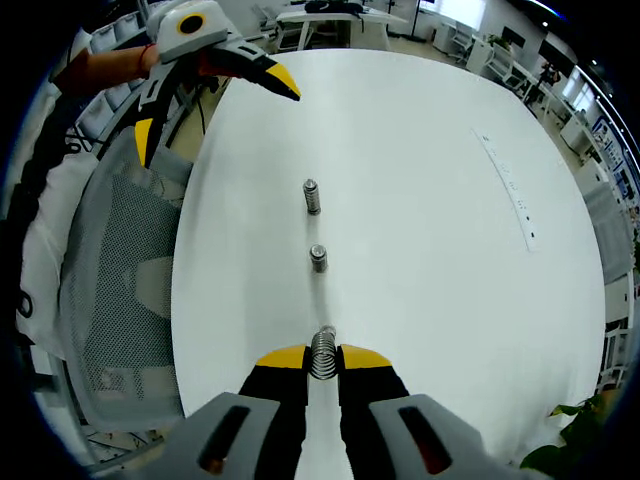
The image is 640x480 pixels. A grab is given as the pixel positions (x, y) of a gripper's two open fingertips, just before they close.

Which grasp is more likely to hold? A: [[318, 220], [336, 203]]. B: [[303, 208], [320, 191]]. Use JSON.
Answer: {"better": "B", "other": "misses"}

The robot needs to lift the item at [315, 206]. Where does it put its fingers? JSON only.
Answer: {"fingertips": [[297, 202], [328, 197]]}

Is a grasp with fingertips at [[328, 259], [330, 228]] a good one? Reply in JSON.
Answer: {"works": false, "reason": "finger_hits_object"}

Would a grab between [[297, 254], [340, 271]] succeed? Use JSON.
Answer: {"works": true}

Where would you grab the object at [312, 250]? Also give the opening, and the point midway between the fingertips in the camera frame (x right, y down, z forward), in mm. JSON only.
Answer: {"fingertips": [[302, 264], [336, 258]], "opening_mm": 36, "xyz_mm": [-5, 14, 216]}

